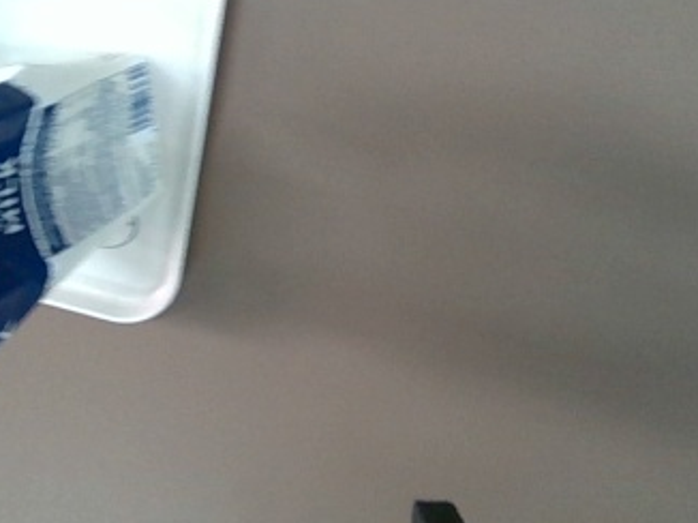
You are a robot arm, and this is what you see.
**Question:** the depth at pixel (688, 318)? (Unit: millimetres)
**Answer:** 413

**Question:** How far back from the lens is pixel (258, 406)? (Unit: millimetres)
**Answer:** 457

**Question:** how much behind pixel (632, 95) is pixel (367, 451)
(Unit: millimetres)
**Answer:** 86

**Question:** Give the depth of pixel (204, 183) relative to the camera. (Unit: millimetres)
**Answer:** 409

**Question:** Where along the depth axis is pixel (258, 108), counting from the camera? (Unit: millimetres)
**Answer:** 392

**Question:** How far away from the viewer does pixel (380, 97) sit? (Unit: millimetres)
**Answer:** 385

